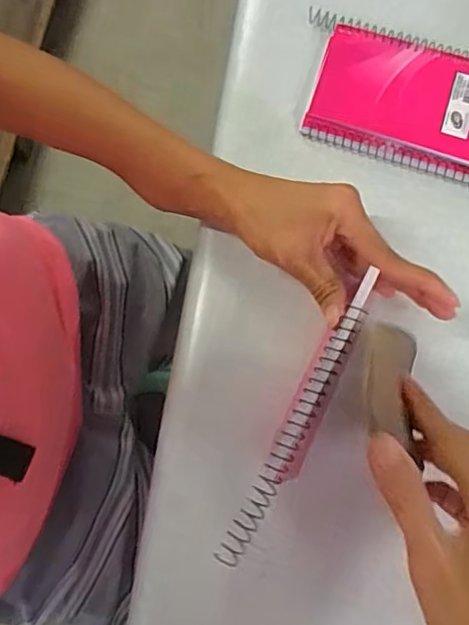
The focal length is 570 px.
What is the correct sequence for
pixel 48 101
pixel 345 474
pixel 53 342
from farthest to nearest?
pixel 53 342, pixel 345 474, pixel 48 101

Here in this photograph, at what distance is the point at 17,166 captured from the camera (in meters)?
1.273

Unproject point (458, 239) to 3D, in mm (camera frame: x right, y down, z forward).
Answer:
(162, -54, 413)

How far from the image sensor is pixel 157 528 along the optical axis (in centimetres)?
40.5

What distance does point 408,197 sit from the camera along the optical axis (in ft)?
1.354

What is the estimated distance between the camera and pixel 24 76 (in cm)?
36.5

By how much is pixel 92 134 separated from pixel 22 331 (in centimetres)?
18.0

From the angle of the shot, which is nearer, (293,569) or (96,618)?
(293,569)

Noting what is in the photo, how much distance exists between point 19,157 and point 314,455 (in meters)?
1.112

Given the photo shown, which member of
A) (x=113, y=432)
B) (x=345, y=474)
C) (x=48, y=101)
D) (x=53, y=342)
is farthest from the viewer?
(x=113, y=432)

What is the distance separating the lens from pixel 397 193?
413mm

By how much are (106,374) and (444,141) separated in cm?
37.0

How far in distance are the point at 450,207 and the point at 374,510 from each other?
215mm

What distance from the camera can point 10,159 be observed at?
1.266 m

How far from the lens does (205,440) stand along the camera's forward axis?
399 mm

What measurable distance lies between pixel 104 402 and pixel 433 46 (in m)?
0.422

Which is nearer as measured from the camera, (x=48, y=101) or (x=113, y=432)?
(x=48, y=101)

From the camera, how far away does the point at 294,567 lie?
40.2 centimetres

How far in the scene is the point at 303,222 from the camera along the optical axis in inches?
13.12

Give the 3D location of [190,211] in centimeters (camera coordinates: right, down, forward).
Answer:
(-2.9, -6.9, 37.8)

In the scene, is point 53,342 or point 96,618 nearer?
point 53,342

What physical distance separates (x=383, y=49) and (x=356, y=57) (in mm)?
21

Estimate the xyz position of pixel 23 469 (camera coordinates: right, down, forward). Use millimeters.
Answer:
(-154, 111, 437)
